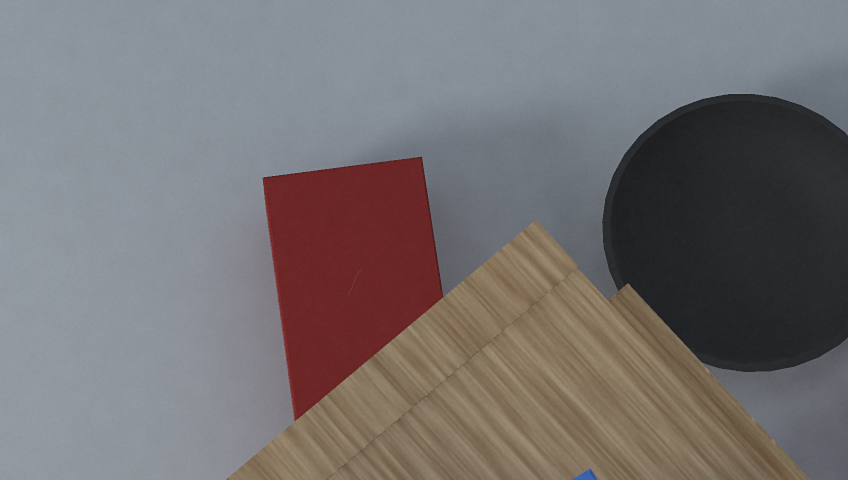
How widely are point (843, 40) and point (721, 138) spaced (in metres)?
0.071

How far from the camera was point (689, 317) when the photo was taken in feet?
3.796

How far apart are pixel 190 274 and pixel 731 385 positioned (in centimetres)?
21.7

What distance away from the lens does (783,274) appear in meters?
1.166

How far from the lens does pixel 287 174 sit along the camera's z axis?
3.728 ft

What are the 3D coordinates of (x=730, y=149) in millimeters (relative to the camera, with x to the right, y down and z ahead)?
(122, -36, 1176)

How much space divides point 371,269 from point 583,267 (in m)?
0.094

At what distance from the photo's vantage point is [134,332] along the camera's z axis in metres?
1.157

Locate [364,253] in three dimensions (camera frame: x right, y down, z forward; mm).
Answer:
(-23, 5, 1127)

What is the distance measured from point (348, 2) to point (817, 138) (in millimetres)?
198

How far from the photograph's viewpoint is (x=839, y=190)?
1168 millimetres

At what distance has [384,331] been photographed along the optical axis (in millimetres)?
1118

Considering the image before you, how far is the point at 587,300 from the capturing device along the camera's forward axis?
739mm

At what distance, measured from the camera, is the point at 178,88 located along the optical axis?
1188mm

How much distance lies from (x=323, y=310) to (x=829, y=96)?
231 mm

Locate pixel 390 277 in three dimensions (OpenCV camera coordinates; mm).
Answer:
(-13, 14, 1124)

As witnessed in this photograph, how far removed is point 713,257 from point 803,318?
4.3 cm

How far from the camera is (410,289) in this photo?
1123 mm
